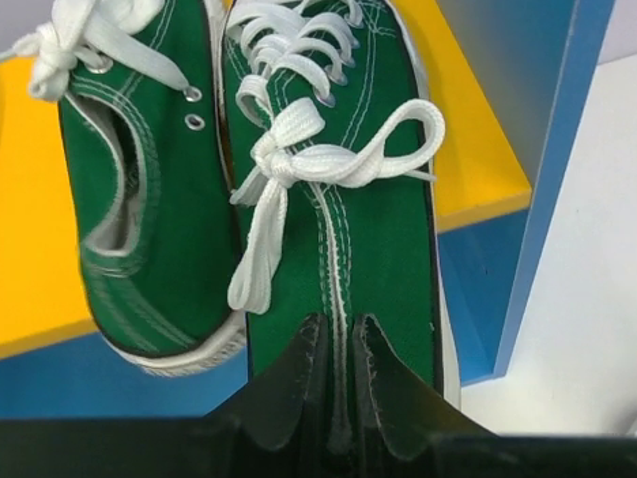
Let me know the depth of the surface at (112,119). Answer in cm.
20.7 cm
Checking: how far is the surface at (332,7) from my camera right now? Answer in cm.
20.7 cm
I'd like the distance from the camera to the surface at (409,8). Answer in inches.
11.1 in
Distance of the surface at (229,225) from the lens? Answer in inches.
7.9 in
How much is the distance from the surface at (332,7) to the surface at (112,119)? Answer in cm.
9.5 cm
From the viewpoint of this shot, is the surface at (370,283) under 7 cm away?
nope
